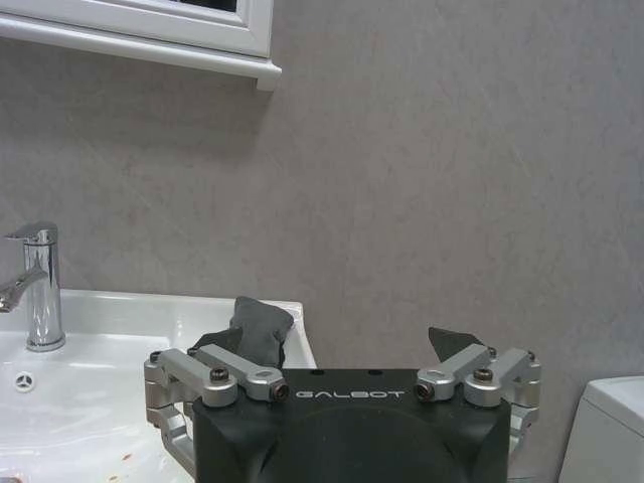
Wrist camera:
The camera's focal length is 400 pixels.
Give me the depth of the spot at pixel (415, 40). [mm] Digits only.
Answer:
619
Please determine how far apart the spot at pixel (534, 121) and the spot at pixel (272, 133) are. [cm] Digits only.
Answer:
45.6
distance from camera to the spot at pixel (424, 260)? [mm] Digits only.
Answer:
705
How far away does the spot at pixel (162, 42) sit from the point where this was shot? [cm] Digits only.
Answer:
48.0
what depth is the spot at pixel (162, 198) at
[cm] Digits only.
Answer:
61.9
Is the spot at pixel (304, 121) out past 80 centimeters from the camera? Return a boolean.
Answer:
False
